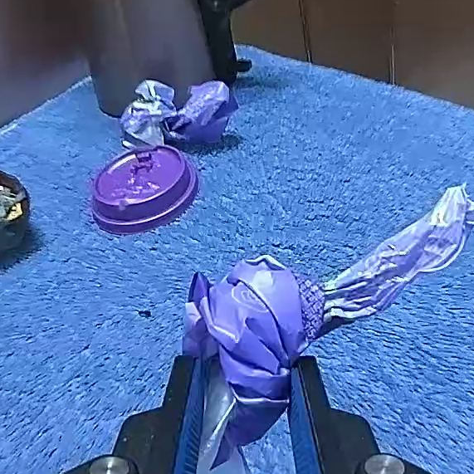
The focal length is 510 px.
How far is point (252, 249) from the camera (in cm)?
31.9
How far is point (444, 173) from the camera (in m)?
0.342
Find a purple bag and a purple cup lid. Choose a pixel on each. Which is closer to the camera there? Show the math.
Purple bag: at (253, 319), depth ≈ 11.1 cm
Purple cup lid: at (138, 192), depth ≈ 35.3 cm
Depths: 11.1 < 35.3
Closer: purple bag
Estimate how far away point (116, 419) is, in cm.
24.3
